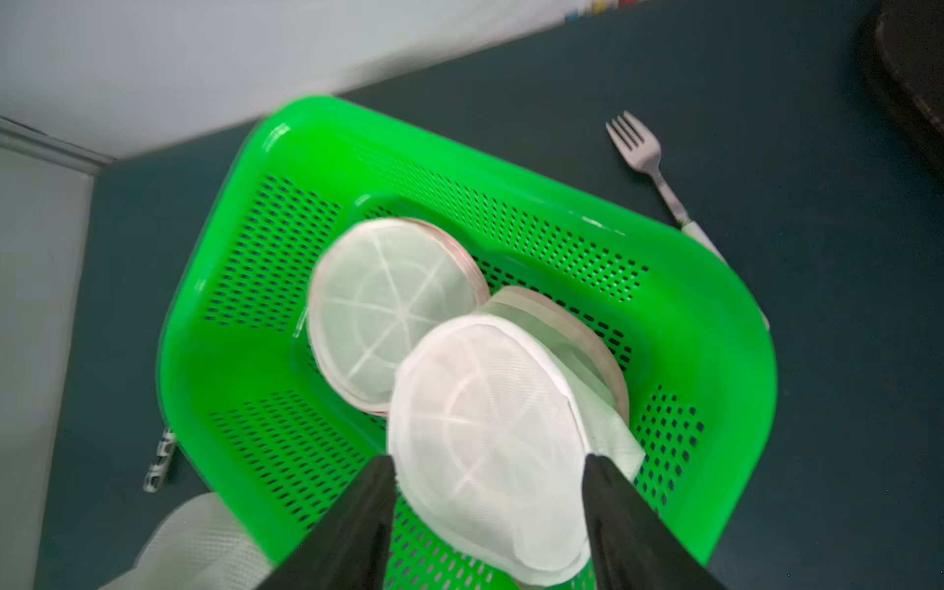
Input: Say the depth of the fork at (648,163). Report lengths in centimetres.
Output: 25.5
Input: Check: the fork at (648,163) lies to the left of the end effector? Write 1 for yes and 0 for no.
Output: 0
Input: My fingers need to get to the green basket at (715,316). Left or right, up or down, forward or back, by how much each? Report lengths in centimetres. Positive means right and up and forward.
Output: [+11.3, +0.2, +7.9]
Input: The fork at (648,163) relative to the end effector axis, up/down, as seen from the wrist camera? Report lengths in centimetres. Count up as positive.
Output: +5.3
